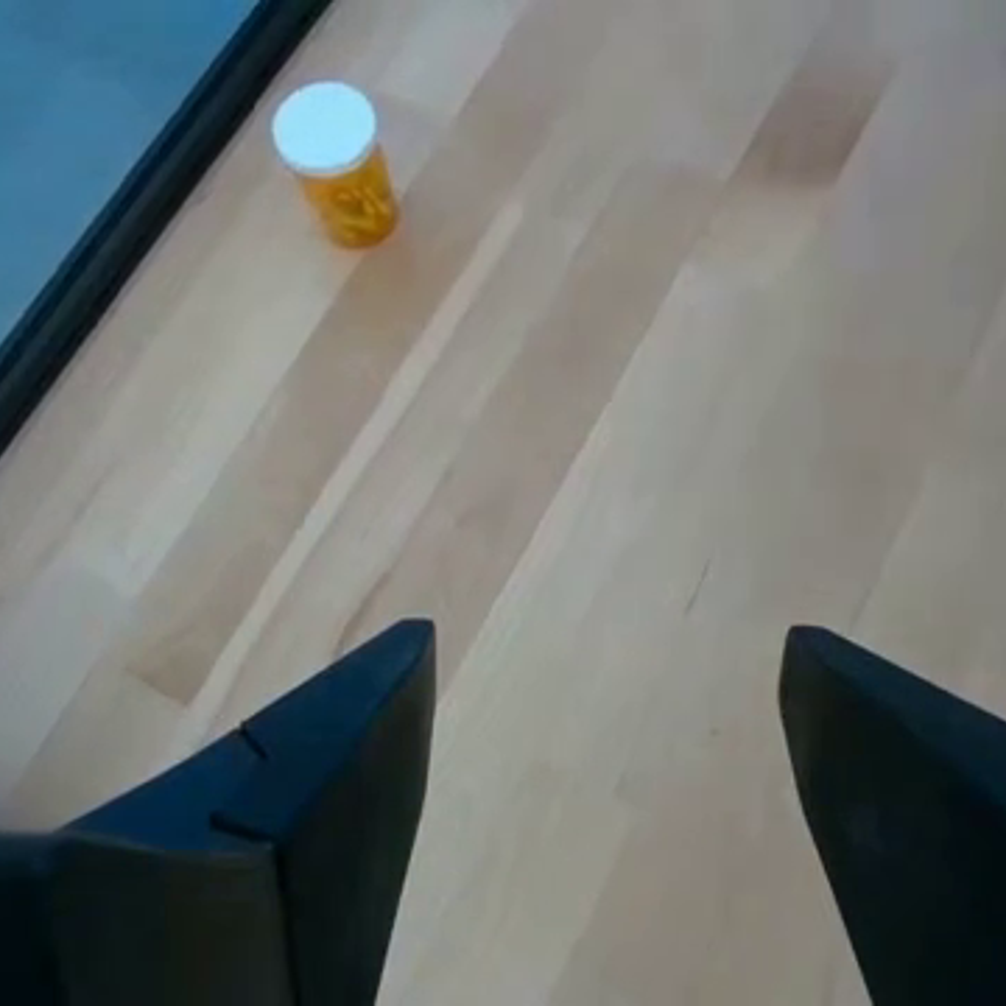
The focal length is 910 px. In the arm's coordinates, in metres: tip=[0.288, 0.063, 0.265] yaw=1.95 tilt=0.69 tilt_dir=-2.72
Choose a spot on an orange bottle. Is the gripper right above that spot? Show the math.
Orange bottle: pixel (328, 124)
Going straight down, the gripper lands at: (578, 786)
Error right in the image ≈ -0.105 m
Error up in the image ≈ 0.270 m
Image right, in the arm's axes = (cos(yaw), sin(yaw)) = (cos(1.95), sin(1.95)) = (-0.370, 0.929)
Image up, in the arm's axes = (-sin(yaw), cos(yaw)) = (-0.929, -0.370)
Move = error right · image right + error up · image up = -0.105 · (-0.370, 0.929) + 0.270 · (-0.929, -0.370) = (-0.212, -0.197) m
Goal = tip + move = (0.288, 0.063) + (-0.212, -0.197) = (0.076, -0.134) m
Length of the move = √((-0.212)² + (-0.197)²) = 0.289 m
Lined up (within 0.02 m)? 0.289 ≥ 0.02, so no
